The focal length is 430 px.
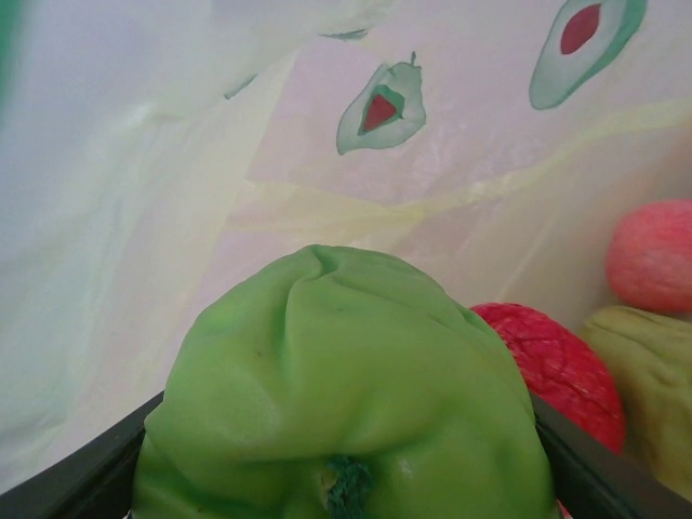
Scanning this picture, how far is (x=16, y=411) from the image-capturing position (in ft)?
0.966

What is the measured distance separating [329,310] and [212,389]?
0.90 inches

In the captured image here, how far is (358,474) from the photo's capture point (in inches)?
2.56

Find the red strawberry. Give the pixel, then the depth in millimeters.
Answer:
(554, 367), 120 millimeters

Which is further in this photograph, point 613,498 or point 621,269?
point 621,269

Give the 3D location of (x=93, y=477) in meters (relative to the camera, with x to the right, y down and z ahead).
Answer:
(-0.037, 0.033, 0.063)

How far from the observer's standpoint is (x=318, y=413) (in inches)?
2.54

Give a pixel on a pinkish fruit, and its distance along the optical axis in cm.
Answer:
[652, 256], 14.6 cm

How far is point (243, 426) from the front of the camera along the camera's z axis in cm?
6.4

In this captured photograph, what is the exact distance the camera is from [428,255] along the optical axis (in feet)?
0.706

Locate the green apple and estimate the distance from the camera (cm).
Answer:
(342, 401), 6.6 cm

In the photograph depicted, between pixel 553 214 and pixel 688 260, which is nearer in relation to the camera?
pixel 688 260

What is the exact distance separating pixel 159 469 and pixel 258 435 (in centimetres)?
2.1

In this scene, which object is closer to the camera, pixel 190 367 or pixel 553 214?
pixel 190 367

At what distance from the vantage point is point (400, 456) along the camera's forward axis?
0.065m

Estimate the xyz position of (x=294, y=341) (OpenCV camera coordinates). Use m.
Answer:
(-0.008, 0.014, 0.070)

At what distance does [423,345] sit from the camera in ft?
0.232

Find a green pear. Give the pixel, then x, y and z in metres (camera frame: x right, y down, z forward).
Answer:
(650,378), at (0.096, 0.038, 0.131)

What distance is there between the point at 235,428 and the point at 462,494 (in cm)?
3.6

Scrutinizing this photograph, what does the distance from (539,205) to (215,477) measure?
19.2cm

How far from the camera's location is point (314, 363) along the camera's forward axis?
0.067 metres
